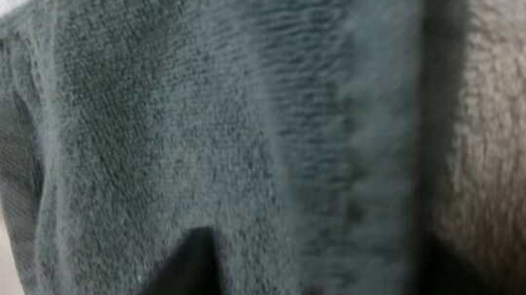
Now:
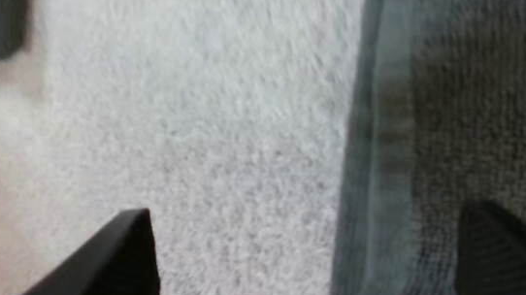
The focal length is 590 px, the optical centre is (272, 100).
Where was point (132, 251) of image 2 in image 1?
on the gripper
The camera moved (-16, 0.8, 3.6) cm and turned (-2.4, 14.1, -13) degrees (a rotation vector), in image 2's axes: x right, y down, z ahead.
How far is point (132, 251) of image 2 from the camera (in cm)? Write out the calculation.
Match in image 1: it moves with the camera, so can't triangulate
Estimated depth ≈ 10.4 cm
